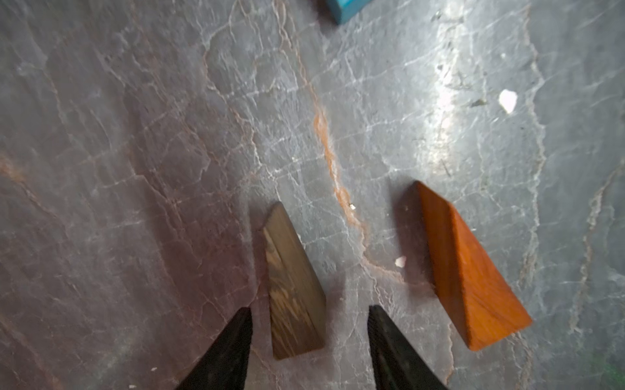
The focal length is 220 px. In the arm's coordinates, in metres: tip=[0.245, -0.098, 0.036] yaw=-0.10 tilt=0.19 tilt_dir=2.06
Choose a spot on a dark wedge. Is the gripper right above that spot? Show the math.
Dark wedge: pixel (294, 287)
Spot straight below the gripper: (310, 317)
Error right in the picture ≈ -0.006 m
Error up in the picture ≈ 0.014 m
Picture right, in the arm's axes = (cos(yaw), sin(yaw)) = (cos(-0.10), sin(-0.10)) = (0.995, -0.100)
Picture up, in the arm's axes = (-sin(yaw), cos(yaw)) = (0.100, 0.995)
Move = error right * picture right + error up * picture up = -0.006 * (0.995, -0.100) + 0.014 * (0.100, 0.995) = (-0.005, 0.015) m
Goal = tip + move = (0.245, -0.098) + (-0.005, 0.015) = (0.240, -0.083) m
Distance to move = sqrt((-0.005)^2 + 0.015^2) = 0.016 m
Lined up (within 0.02 m)? 0.016 < 0.02, so yes
